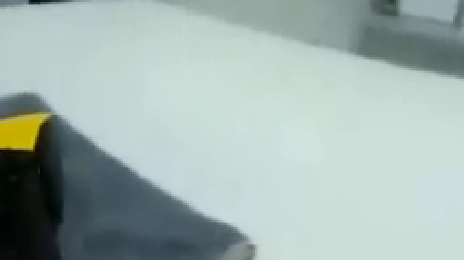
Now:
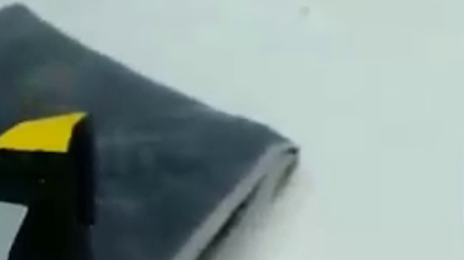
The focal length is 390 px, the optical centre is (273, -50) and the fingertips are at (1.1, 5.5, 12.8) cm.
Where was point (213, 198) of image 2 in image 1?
out of view
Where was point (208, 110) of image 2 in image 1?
[191, 211]
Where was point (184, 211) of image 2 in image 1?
out of view
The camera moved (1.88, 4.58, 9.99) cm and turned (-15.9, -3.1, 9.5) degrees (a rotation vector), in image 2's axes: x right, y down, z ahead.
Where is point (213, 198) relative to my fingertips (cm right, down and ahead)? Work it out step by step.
Match in image 1: out of view, so can't triangulate
Depth by eye ~ 16.4 cm
Right of the camera ~ -3.0 cm
Down from the camera ~ 12.4 cm
Offset = (right, down, depth) - fingertips = (-3.0, 12.4, 16.4) - (1.1, 5.5, 12.8) = (-4.1, 6.9, 3.6) cm
Between the fingers? no
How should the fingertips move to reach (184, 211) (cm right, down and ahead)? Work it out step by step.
Match in image 1: out of view, so can't triangulate
Depth by eye ~ 15.4 cm
Right of the camera ~ -4.3 cm
Down from the camera ~ 12.7 cm
Offset = (right, down, depth) - fingertips = (-4.3, 12.7, 15.4) - (1.1, 5.5, 12.8) = (-5.4, 7.2, 2.6) cm
Between the fingers? no
